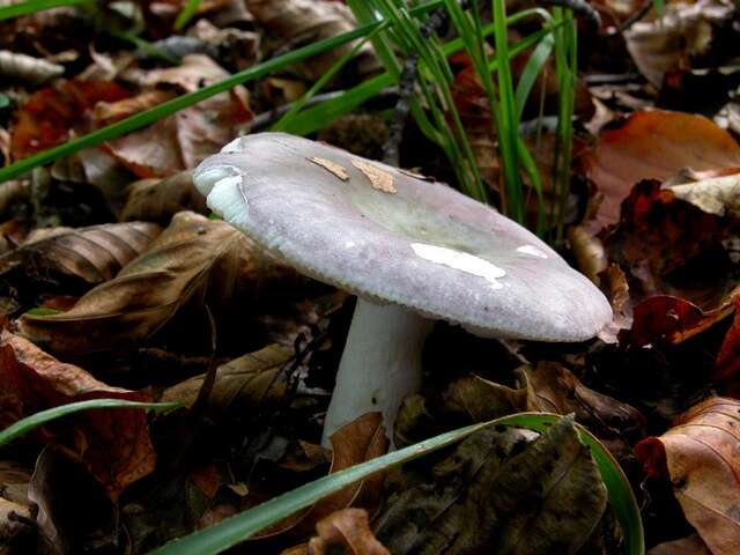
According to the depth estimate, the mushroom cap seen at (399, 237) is 9.4 inches from the camera.
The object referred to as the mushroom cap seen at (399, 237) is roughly 3.4 inches long.
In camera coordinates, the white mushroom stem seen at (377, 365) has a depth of 10.9 inches.
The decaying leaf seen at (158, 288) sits 11.7 inches from the camera.
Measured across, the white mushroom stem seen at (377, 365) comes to 0.8 inches.
